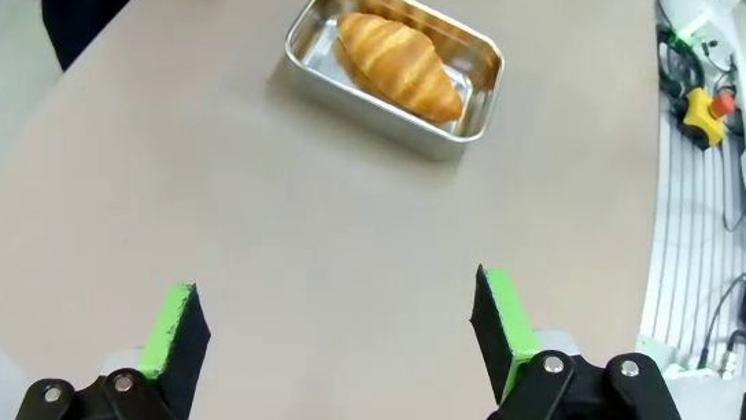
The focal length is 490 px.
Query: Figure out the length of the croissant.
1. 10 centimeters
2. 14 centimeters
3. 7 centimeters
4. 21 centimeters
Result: 2.
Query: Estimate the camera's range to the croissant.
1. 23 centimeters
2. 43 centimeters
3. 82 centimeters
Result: 2.
